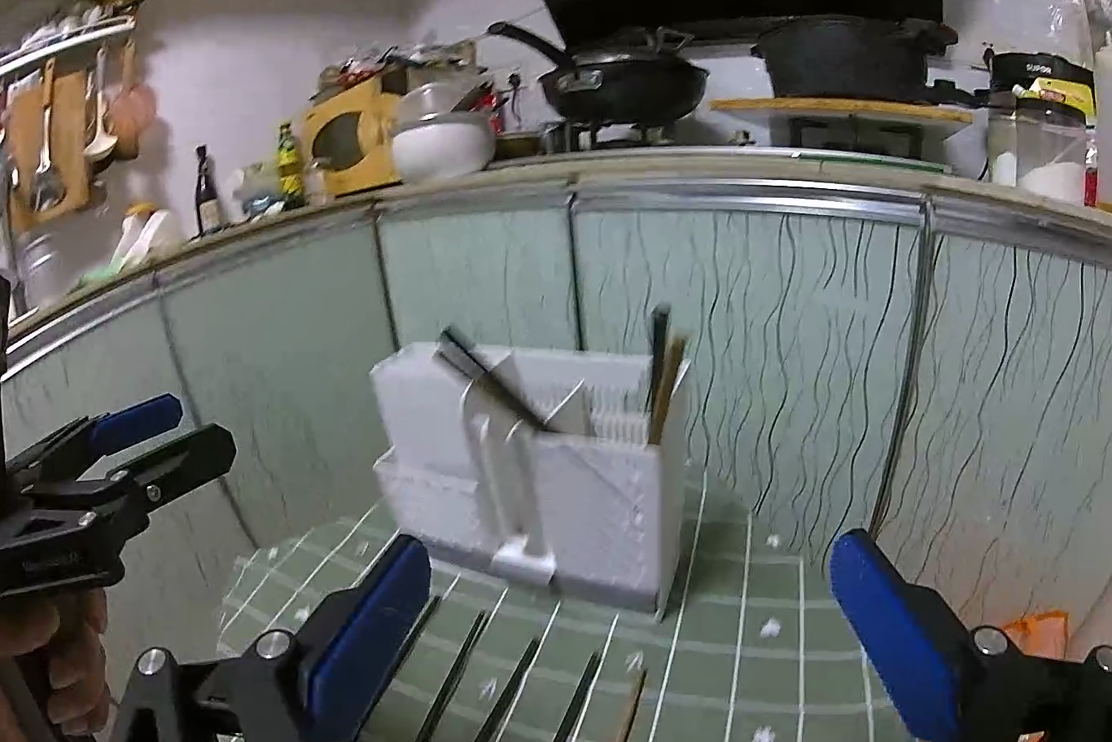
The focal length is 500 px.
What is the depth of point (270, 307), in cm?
67.3
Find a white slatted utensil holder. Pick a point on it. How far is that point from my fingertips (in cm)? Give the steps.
Where the fingertips would meet: at (631, 541), depth ≈ 12.9 cm
White slatted utensil holder: at (580, 513), depth ≈ 32.6 cm
Forward = object depth − fingertip depth = 32.6 − 12.9 = 19.7 cm
Right of the fingertips ≈ -3.2 cm
Down from the fingertips ≈ 3.6 cm
Total distance = √(forward² + right² + down²) = √(19.7² + (-3.2)² + 3.6²) = 20.3 cm
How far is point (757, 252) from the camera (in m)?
0.55
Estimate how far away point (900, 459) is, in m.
0.55
